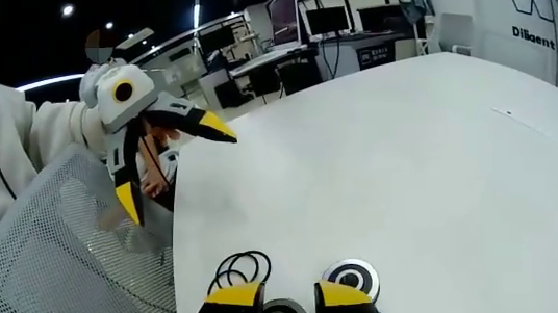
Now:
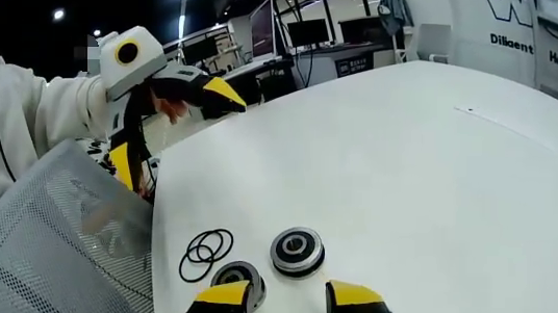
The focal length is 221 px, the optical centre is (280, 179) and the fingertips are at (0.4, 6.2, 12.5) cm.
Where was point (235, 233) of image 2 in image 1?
[271, 256]
